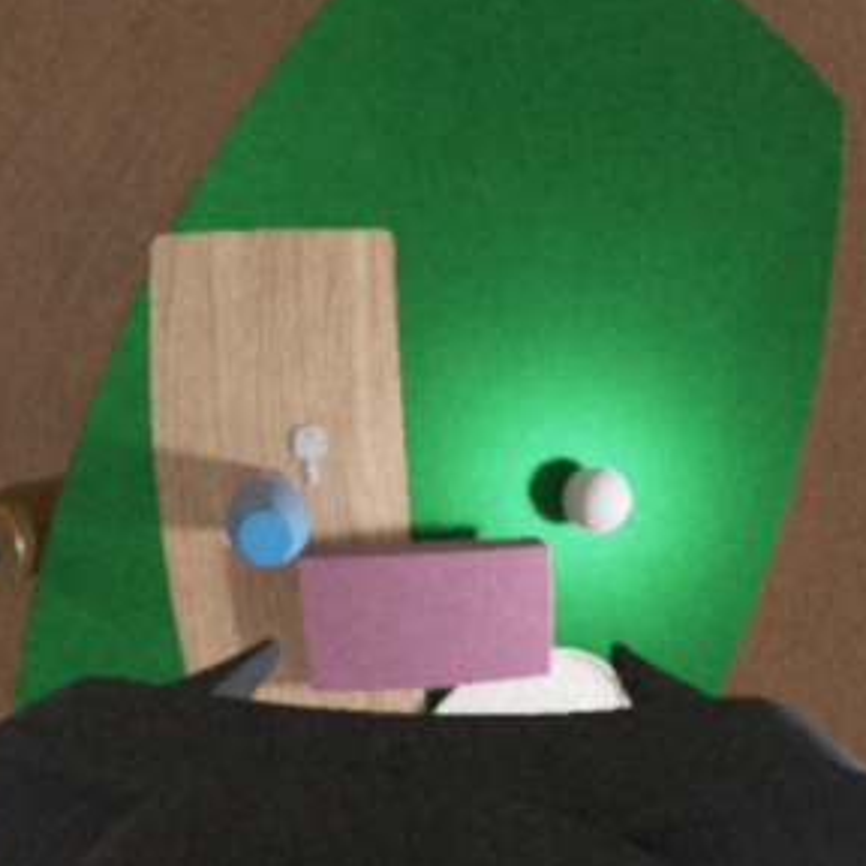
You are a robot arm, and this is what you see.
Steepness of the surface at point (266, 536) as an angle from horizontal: 0°
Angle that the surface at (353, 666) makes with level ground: 13°
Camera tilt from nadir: 16°
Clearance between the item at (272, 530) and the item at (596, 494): 9 inches
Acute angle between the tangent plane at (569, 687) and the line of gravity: 89°
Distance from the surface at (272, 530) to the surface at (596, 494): 11 inches
